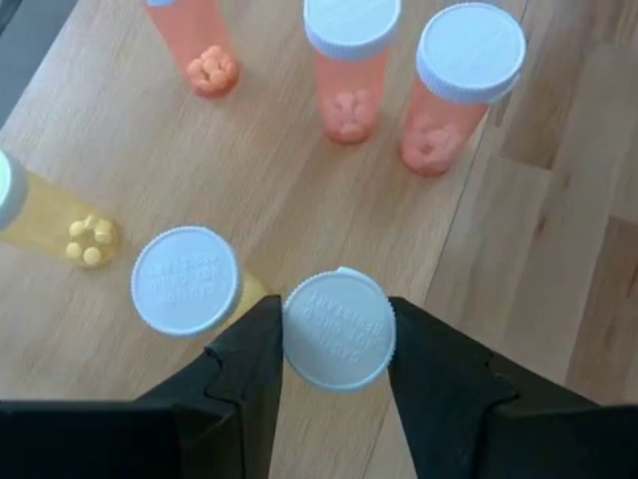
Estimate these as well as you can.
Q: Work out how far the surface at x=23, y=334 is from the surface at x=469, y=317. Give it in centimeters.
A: Best guess: 25.3 cm.
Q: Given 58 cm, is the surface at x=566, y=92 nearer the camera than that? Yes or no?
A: yes
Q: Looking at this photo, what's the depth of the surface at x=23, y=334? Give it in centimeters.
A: The camera is 16.0 cm from the surface at x=23, y=334.
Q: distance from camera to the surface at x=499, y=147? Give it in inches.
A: The surface at x=499, y=147 sits about 12.6 in away.
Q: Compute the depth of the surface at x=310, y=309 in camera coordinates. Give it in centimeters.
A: It's 9.5 cm away.
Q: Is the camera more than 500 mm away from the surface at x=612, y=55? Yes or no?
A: no
